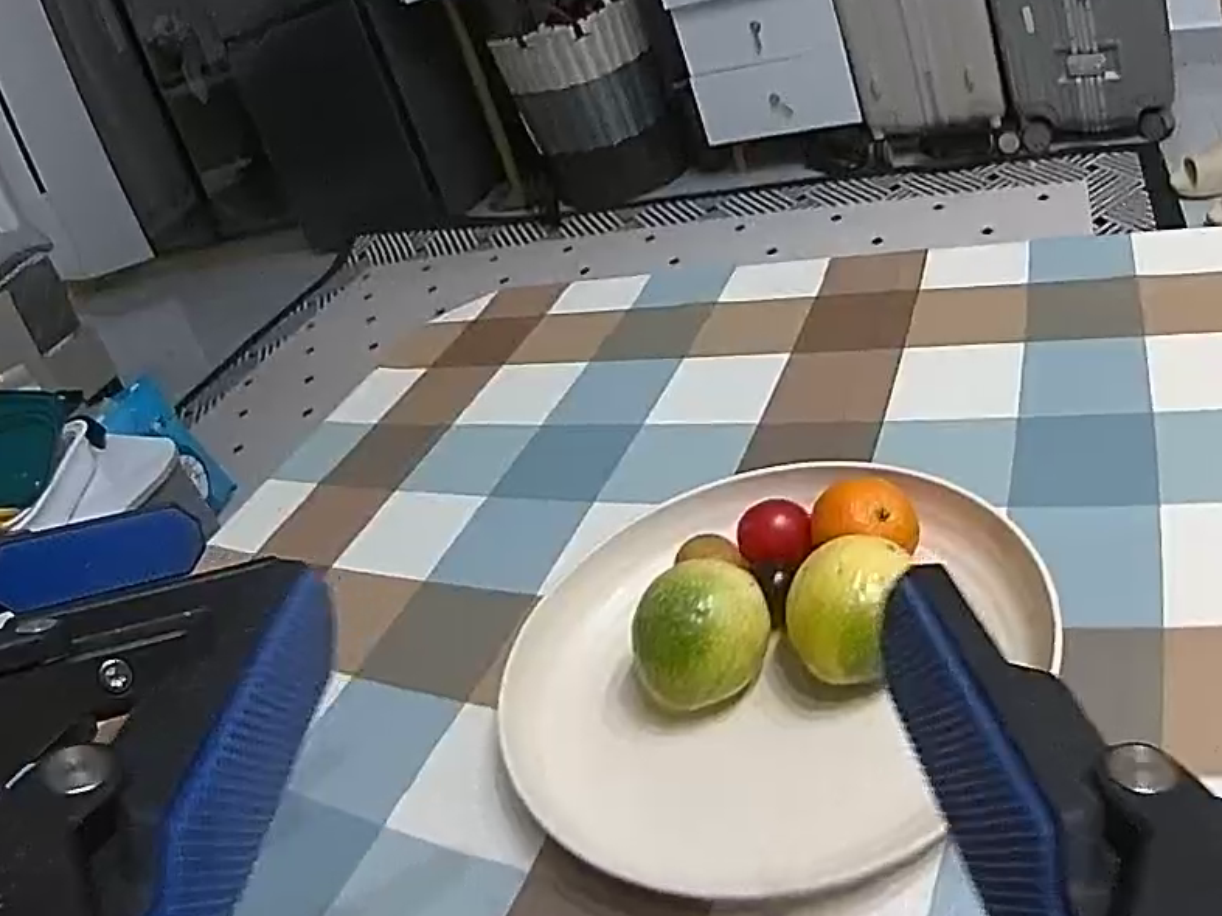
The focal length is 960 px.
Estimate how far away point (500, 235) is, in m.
2.224
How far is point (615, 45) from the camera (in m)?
2.010
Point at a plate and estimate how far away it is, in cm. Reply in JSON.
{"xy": [791, 789], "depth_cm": 28.2}
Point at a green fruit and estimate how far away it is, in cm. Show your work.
Position in the image: (704, 614)
Edge pixels: (632, 635), (769, 635)
Span in pixels = 769 - 632 = 137 px
Real span: about 4.6 cm
Distance from the camera = focal length * real span / span in pixels = 960 * 4.6 / 137 = 32.2 cm
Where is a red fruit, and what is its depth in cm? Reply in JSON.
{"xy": [774, 537], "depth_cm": 35.5}
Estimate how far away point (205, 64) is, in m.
2.548
